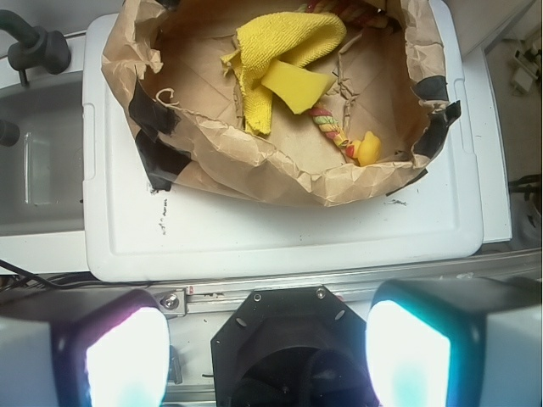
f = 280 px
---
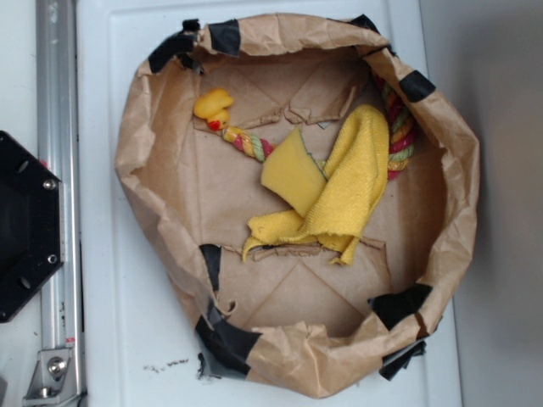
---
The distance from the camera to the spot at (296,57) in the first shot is 26.6 cm.
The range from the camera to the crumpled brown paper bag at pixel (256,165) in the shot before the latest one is 17.4 cm.
